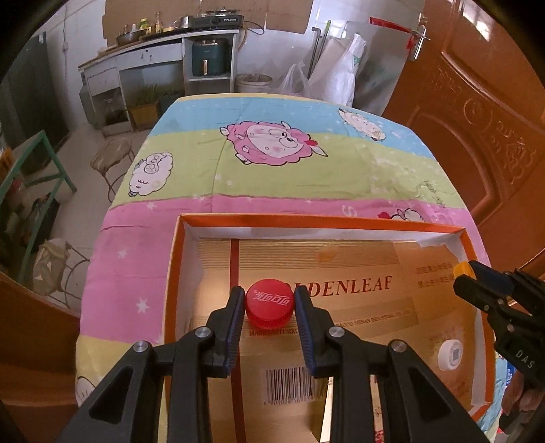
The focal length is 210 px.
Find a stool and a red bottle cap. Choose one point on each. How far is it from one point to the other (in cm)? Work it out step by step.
Stool: at (116, 150), depth ≈ 76.6 cm
Red bottle cap: at (269, 299), depth ≈ 11.6 cm
Gap in the image plane ≈ 90.7 cm
Depth gap = 76.6 - 11.6 = 65.0 cm
Total distance = sqrt(gap in the image plane^2 + depth gap^2) = sqrt(90.7^2 + 65.0^2) = 111.6 cm
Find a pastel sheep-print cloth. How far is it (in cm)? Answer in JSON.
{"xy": [220, 153], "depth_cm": 22.1}
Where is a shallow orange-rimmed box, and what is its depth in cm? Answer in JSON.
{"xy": [222, 240], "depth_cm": 15.9}
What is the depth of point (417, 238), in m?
0.178
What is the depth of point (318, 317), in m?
0.090
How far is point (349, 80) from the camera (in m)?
0.879
